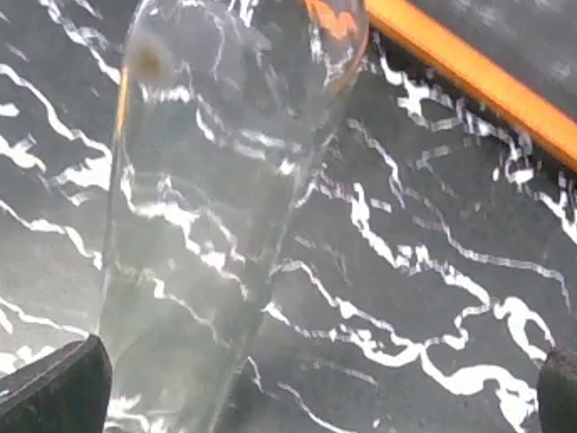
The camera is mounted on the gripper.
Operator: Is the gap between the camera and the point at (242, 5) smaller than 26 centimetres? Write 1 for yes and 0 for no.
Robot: 1
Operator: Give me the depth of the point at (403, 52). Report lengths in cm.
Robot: ~44.1 centimetres
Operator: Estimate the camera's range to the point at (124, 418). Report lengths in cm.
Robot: ~31.2 centimetres
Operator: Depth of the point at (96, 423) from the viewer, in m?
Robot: ~0.147 metres
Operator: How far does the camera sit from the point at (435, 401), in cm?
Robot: ~34.7 centimetres
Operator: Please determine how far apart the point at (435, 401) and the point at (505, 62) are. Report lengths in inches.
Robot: ~8.7 inches
